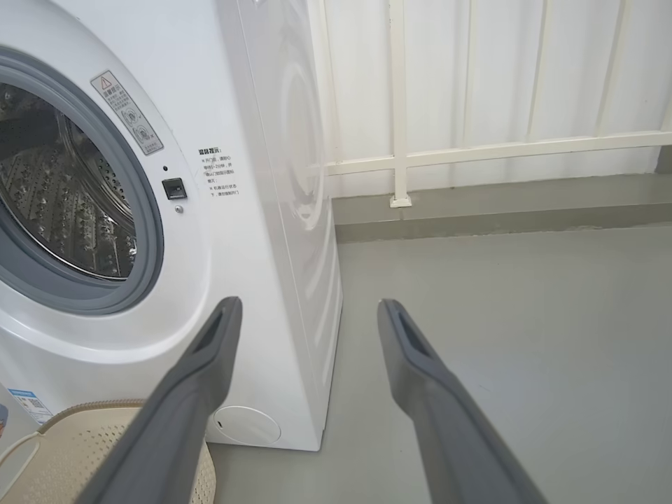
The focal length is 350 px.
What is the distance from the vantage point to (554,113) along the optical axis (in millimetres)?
1008

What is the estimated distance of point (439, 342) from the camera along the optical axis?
28.65 inches

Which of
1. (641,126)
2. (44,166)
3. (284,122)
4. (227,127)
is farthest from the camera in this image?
(641,126)

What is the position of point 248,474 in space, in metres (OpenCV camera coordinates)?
(-0.138, 0.353, 0.528)

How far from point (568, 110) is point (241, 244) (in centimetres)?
106.4

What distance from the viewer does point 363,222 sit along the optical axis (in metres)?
1.08

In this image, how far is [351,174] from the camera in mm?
1158

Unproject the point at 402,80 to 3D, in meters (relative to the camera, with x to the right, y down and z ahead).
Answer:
(0.177, -0.461, 0.937)

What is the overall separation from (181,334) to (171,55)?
0.33 meters

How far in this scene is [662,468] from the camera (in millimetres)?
484

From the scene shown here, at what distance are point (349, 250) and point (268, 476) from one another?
68.5 cm

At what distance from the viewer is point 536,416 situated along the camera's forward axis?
571 millimetres

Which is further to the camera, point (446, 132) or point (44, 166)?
point (446, 132)

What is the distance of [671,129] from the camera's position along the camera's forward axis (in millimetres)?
1017

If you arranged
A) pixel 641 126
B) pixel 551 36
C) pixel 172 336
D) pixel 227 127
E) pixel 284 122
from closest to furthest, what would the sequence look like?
1. pixel 227 127
2. pixel 284 122
3. pixel 172 336
4. pixel 551 36
5. pixel 641 126

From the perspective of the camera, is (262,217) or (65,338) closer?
(262,217)

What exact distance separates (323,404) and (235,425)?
0.15m

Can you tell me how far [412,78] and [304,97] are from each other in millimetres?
612

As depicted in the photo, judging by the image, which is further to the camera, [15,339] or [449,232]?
[449,232]

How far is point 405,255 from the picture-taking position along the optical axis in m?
1.03

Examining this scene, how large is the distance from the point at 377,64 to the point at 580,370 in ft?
2.81

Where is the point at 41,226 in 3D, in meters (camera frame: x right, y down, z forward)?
(-0.477, -0.042, 0.500)

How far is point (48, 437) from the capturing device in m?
0.47
